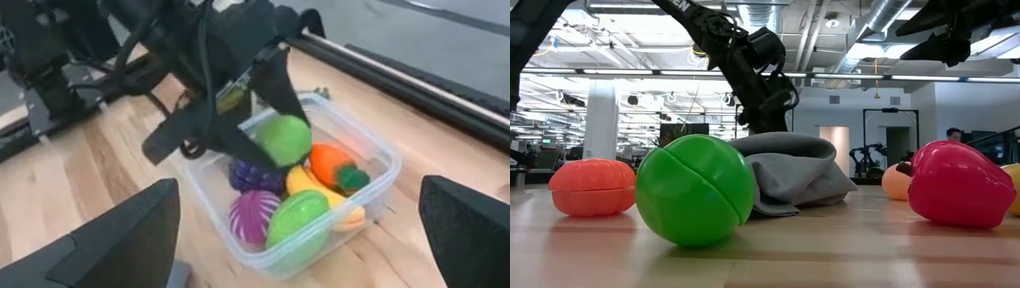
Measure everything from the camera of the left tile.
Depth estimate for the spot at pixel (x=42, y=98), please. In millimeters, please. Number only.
704
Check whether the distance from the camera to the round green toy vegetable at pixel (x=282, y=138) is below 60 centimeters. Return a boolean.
true
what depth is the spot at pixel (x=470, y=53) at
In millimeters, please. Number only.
2012
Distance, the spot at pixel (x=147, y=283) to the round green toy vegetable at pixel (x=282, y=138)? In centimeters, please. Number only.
29.8
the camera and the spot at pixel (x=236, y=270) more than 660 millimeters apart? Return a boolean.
false
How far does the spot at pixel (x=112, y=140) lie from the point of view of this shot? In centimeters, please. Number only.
65.8
